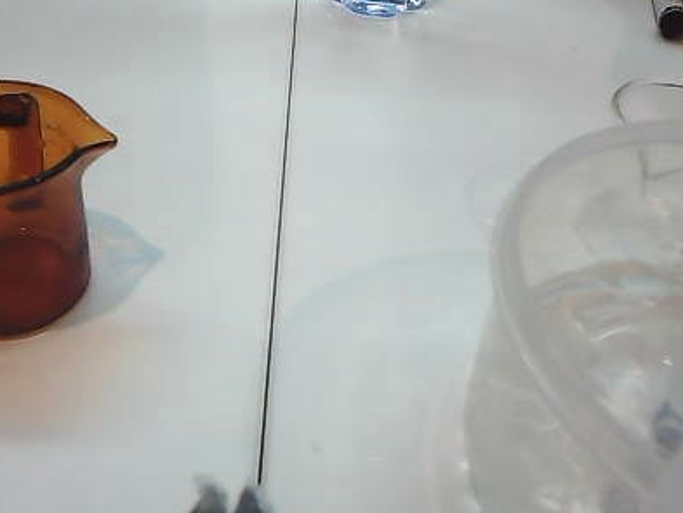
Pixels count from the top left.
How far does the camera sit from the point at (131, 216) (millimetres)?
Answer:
296 millimetres
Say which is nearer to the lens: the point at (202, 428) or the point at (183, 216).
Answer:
the point at (202, 428)
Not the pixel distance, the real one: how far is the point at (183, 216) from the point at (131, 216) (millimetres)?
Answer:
19 millimetres
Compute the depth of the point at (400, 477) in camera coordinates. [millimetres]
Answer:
229 millimetres
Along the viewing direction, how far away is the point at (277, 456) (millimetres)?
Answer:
229 millimetres
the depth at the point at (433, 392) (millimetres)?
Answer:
252 millimetres
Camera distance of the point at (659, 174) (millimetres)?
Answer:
259 millimetres
